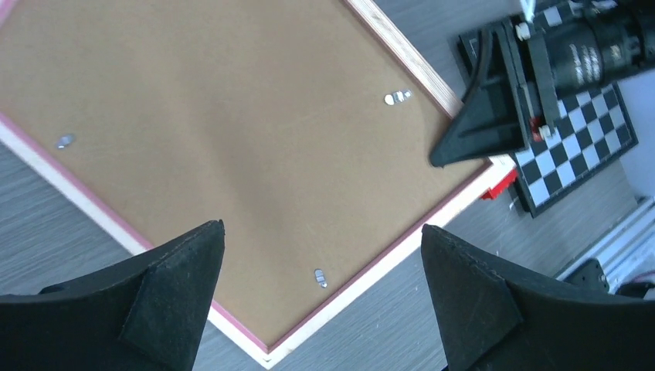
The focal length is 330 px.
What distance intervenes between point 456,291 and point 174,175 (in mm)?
298

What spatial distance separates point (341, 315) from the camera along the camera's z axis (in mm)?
447

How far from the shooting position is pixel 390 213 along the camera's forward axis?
0.331 metres

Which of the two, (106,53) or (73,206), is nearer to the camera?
(106,53)

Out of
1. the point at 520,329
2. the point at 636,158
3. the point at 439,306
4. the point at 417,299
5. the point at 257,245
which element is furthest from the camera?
the point at 636,158

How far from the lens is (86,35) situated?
0.286m

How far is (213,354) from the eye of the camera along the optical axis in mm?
392

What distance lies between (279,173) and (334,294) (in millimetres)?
141

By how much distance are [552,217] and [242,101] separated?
0.562m

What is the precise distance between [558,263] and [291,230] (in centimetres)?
51.2

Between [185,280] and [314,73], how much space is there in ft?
0.801

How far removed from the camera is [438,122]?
31.0 centimetres

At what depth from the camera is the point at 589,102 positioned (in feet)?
1.952

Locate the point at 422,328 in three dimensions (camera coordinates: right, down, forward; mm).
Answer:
(140, 206, 486)

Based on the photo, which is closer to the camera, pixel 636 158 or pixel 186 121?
pixel 186 121

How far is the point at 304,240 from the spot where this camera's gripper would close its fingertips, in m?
0.200

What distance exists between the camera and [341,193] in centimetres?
33.2

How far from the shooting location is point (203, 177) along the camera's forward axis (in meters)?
0.332

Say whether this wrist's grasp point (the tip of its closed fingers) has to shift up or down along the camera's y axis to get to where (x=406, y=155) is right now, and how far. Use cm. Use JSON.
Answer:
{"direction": "up", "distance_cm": 4.8}

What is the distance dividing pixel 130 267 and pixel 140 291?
1.1 cm

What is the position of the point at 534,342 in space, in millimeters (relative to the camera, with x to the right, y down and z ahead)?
(42, 31, 67)

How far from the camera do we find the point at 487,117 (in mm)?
278

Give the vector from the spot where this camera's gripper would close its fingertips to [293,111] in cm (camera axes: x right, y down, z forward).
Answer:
(-3.0, -9.0, 16.7)

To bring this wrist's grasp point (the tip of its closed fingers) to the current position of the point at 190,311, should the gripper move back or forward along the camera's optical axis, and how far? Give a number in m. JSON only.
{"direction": "back", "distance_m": 0.037}

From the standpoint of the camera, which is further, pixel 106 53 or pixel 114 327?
pixel 106 53

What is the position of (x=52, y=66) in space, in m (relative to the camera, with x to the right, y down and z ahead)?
(-0.244, -0.107, 0.293)

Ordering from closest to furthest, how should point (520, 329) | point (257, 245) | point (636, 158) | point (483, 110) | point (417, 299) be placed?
point (520, 329) < point (483, 110) < point (257, 245) < point (417, 299) < point (636, 158)
